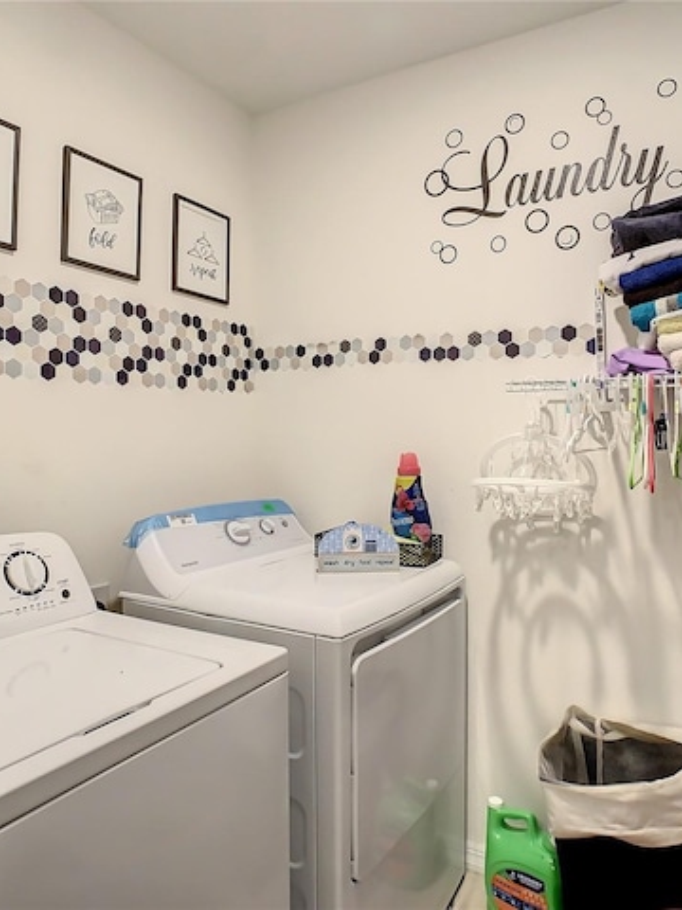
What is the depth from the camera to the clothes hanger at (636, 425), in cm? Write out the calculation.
Opposite edges: (637, 376), (635, 488)
Physical size across the view ≈ 26.8 cm
Size in the image = √((637 - 635)² + (488 - 376)²) = 112 px
Focal length ≈ 630 px
Depth = focal length × physical size / size in the image = 630 × 26.8 / 112 = 150.8 cm
